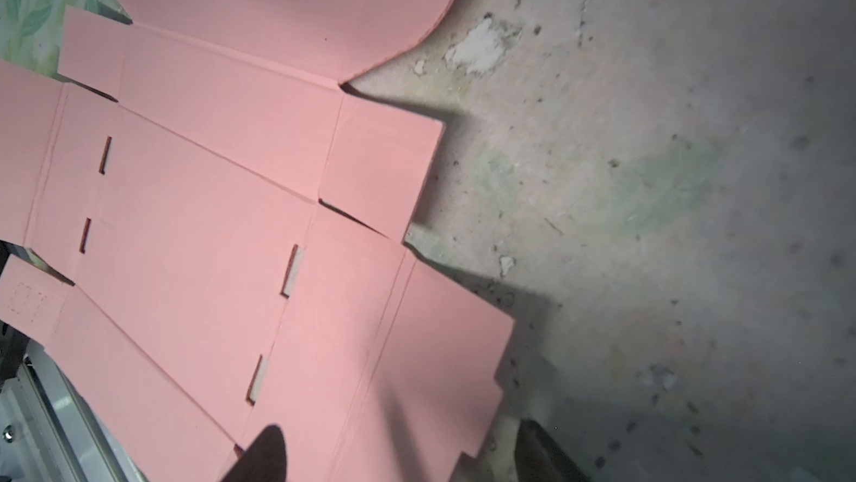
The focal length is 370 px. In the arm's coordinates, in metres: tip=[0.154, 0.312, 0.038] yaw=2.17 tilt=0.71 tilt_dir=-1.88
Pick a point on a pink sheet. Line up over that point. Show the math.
Pink sheet: at (204, 230)
Spot straight below the gripper: (415, 420)
Offset right in the picture ≈ -0.102 m
Offset up in the picture ≈ 0.056 m
Picture right, in the arm's axes = (cos(yaw), sin(yaw)) = (cos(2.17), sin(2.17)) = (-0.564, 0.826)
Picture up, in the arm's axes = (-sin(yaw), cos(yaw)) = (-0.826, -0.564)
Move = offset right * picture right + offset up * picture up = -0.102 * (-0.564, 0.826) + 0.056 * (-0.826, -0.564) = (0.011, -0.116) m
Target = tip + move = (0.154, 0.312) + (0.011, -0.116) = (0.165, 0.196) m
Distance to move = sqrt(0.011^2 + (-0.116)^2) = 0.117 m
Already lined up (within 0.02 m)? 0.117 >= 0.02, so no
